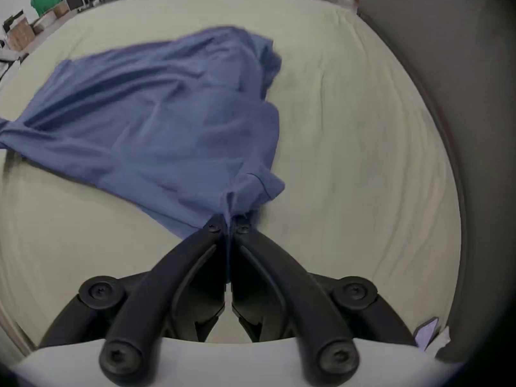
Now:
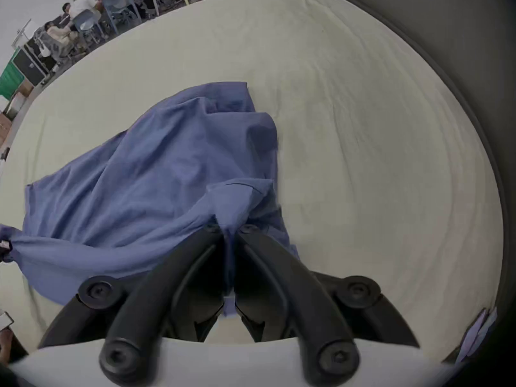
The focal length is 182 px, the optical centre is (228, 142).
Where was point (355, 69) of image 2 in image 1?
[349, 64]
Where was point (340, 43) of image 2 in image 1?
[347, 49]
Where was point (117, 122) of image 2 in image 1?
[167, 36]
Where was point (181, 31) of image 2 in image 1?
[235, 3]
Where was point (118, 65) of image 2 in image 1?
[176, 7]
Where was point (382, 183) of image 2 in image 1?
[343, 122]
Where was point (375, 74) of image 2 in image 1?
[364, 73]
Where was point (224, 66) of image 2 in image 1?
[258, 31]
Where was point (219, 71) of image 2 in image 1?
[254, 32]
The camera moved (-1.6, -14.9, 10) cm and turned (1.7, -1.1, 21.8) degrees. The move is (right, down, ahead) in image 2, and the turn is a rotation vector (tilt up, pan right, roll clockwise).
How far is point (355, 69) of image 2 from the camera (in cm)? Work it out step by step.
Match in image 1: (349, 64)
Lens distortion: too large to triangulate
Estimated depth ≈ 27.1 cm
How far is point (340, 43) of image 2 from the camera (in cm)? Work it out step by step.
Match in image 1: (347, 49)
Lens distortion: too large to triangulate
Estimated depth ≈ 31.7 cm
